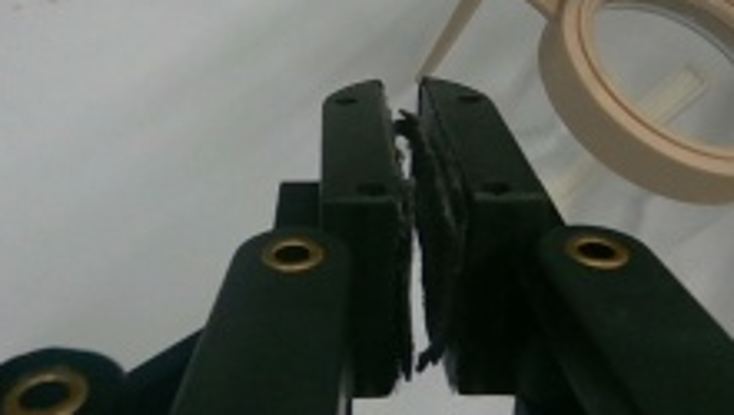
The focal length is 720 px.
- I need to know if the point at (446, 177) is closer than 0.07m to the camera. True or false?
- false
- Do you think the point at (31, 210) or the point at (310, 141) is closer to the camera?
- the point at (31, 210)
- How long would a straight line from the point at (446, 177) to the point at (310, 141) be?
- 0.187m
